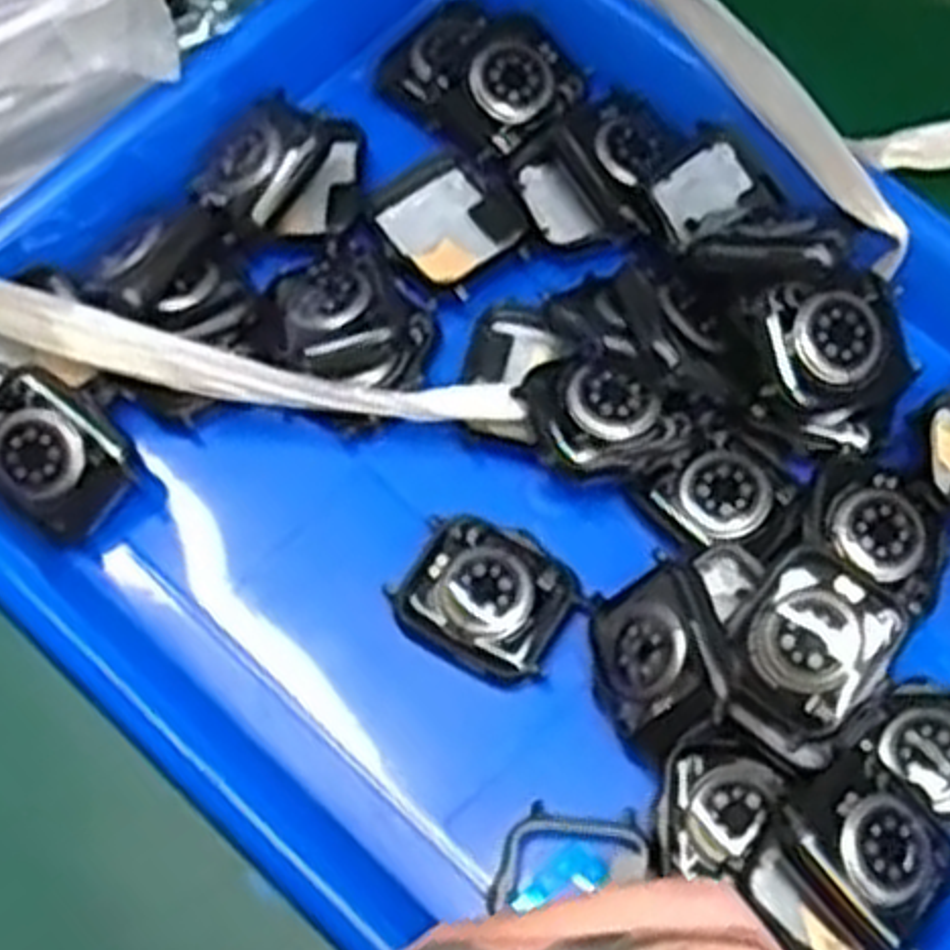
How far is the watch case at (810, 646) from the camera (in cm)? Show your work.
Edge pixels: (850, 572), (747, 727)
Actual span ≈ 4.6 cm
Span in pixels = √((850 − 747)² + (727 − 572)²) = 186 px
Focal length ≈ 1460 px
Depth = focal length × actual span ÷ span in pixels = 1460 × 4.6 ÷ 186 = 36.1 cm
